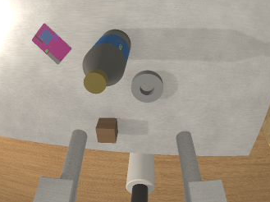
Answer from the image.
> Find the depth of the block at x=107, y=130. Use cm.
about 48.8 cm
> Find the depth of the spot at pixel x=264, y=111. Use cm.
about 48.9 cm
> Find the depth of the card at x=51, y=44. Use cm.
about 43.3 cm
> Find the depth of the bottle at x=106, y=61. Use cm.
about 28.8 cm
